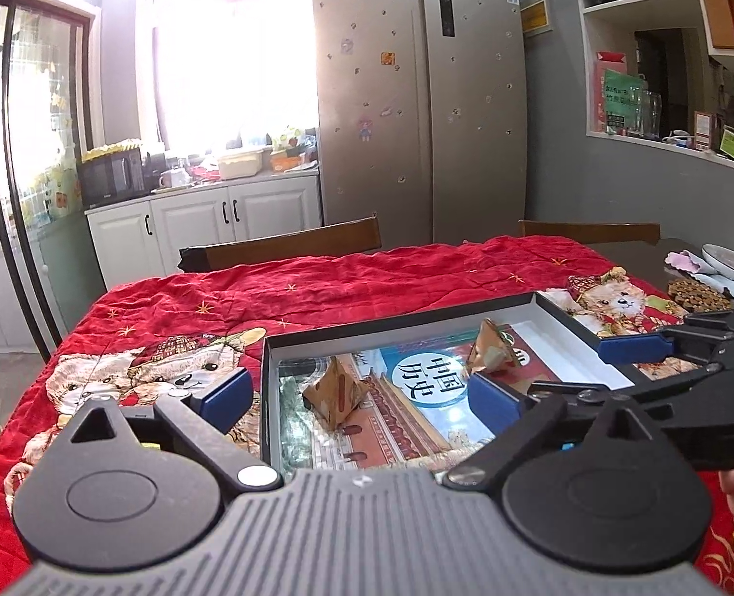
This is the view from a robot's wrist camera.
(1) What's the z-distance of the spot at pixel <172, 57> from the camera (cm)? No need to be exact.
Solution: Somewhere near 164cm.
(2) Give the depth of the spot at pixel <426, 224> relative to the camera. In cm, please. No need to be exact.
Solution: The camera is 149cm from the spot at pixel <426, 224>.
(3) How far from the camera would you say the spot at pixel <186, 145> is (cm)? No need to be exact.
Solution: It's 190cm away.
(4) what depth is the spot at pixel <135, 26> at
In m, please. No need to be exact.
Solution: 1.39m from the camera.
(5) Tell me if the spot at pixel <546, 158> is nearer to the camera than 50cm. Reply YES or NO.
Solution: NO
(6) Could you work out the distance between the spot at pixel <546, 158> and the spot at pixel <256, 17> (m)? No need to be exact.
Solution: 1.84m
